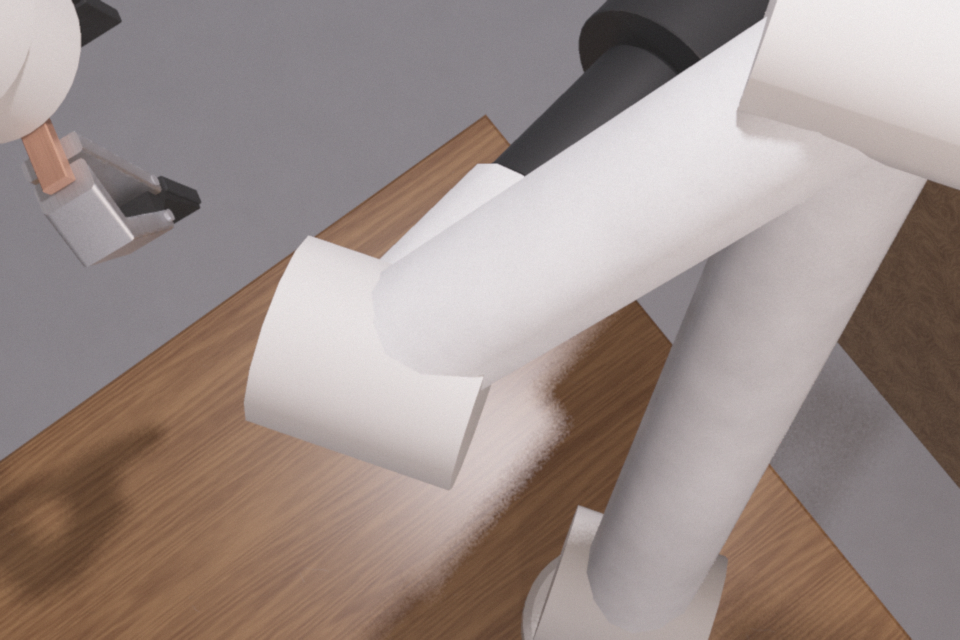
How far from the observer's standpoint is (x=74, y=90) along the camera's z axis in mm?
1782

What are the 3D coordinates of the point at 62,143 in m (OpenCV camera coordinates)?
(-0.144, -0.061, 0.601)

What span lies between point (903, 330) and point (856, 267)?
1105 millimetres

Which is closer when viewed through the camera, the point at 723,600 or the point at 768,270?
the point at 768,270

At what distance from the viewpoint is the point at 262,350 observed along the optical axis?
0.512 meters

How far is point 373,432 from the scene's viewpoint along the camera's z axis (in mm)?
516

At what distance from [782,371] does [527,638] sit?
0.361 metres

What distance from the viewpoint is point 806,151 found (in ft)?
1.445

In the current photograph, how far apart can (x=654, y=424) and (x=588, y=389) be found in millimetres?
325

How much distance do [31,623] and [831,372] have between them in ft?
3.332

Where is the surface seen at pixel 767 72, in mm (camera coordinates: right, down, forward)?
(70, -60, 424)

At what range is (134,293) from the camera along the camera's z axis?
5.675 feet

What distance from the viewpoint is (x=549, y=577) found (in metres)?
0.865

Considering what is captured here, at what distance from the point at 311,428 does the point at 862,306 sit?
1.160 metres

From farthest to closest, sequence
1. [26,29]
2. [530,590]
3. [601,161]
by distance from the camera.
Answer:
1. [530,590]
2. [26,29]
3. [601,161]

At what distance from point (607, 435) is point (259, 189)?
2.983 ft

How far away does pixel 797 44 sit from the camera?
0.418m

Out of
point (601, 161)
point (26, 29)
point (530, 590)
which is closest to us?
point (601, 161)

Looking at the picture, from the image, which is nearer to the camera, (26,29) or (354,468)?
(26,29)

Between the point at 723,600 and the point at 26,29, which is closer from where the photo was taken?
the point at 26,29

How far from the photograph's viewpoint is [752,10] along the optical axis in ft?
1.902

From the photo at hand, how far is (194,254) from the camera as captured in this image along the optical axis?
174.1 centimetres

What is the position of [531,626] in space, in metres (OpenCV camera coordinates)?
(0.025, 0.151, 0.859)
